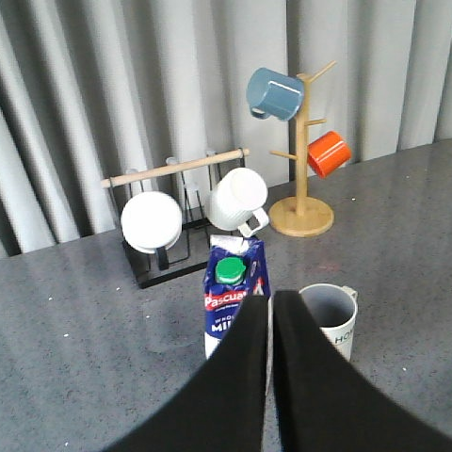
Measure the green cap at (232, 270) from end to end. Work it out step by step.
Actual size: about 3.2 cm
Opposite edges: (216, 270), (244, 270)
Apparent size = 244 - 216 = 28 px
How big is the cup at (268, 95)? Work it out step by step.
Actual size: about 9.8 cm
Opposite edges: (246, 88), (299, 105)
Apparent size = sqrt((299 - 246)^2 + (105 - 88)^2) = 56 px
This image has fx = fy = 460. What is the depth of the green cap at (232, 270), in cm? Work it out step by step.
Depth = focal length * actual size / apparent size = 460 * 3.2 / 28 = 52.6 cm
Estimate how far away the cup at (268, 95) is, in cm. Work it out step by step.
Depth = focal length * actual size / apparent size = 460 * 9.8 / 56 = 80.5 cm
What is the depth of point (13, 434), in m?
0.557
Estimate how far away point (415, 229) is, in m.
0.874
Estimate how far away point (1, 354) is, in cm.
65.7
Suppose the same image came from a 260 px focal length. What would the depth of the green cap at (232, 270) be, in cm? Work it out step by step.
Depth = focal length * actual size / apparent size = 260 * 3.2 / 28 = 29.7 cm
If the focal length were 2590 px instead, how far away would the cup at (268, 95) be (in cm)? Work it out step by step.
Depth = focal length * actual size / apparent size = 2590 * 9.8 / 56 = 453.3 cm
